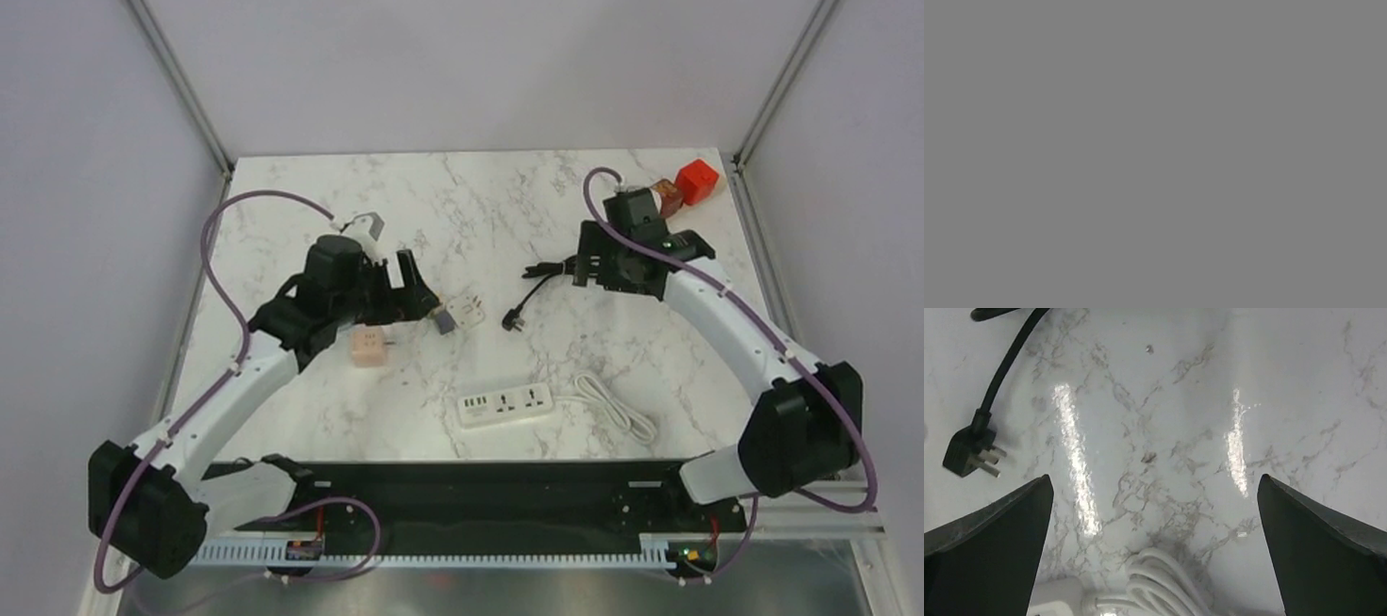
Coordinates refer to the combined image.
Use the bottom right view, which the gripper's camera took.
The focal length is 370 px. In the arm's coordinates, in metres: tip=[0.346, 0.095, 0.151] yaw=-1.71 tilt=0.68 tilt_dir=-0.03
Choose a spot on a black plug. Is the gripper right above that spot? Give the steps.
Black plug: at (969, 452)
Where the gripper would land: (1170, 428)
Offset right in the image: about -0.145 m
Offset up in the image: about -0.012 m
Image right, in the arm's axes = (cos(yaw), sin(yaw)) = (cos(-1.71), sin(-1.71)) = (-0.139, -0.990)
Image up, in the arm's axes = (-sin(yaw), cos(yaw)) = (0.990, -0.139)
Move = offset right * image right + offset up * image up = -0.145 * (-0.139, -0.990) + (-0.012) * (0.990, -0.139) = (0.008, 0.145) m
Goal = tip + move = (0.346, 0.095) + (0.008, 0.145) = (0.354, 0.240) m
Length of the move = sqrt(0.008^2 + 0.145^2) = 0.145 m
Lined up (within 0.02 m)? 0.145 >= 0.02, so no
